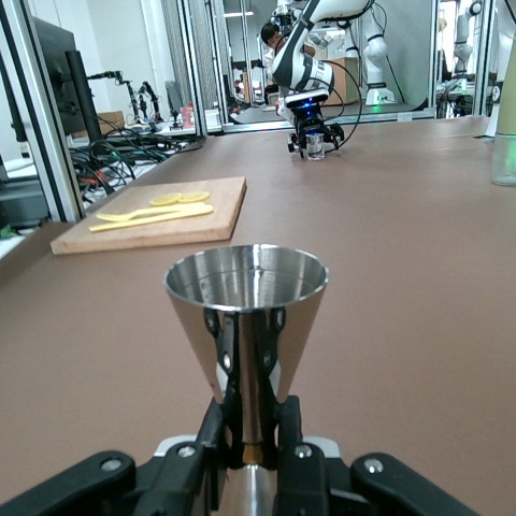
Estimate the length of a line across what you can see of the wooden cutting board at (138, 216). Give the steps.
Actual span ≈ 24.5 cm
Edge pixels: (77, 223), (239, 207)
Span in pixels = √((239 - 77)² + (223 - 207)²) = 163 px
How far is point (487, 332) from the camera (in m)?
0.314
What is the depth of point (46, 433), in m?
0.252
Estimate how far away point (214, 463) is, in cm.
12.6
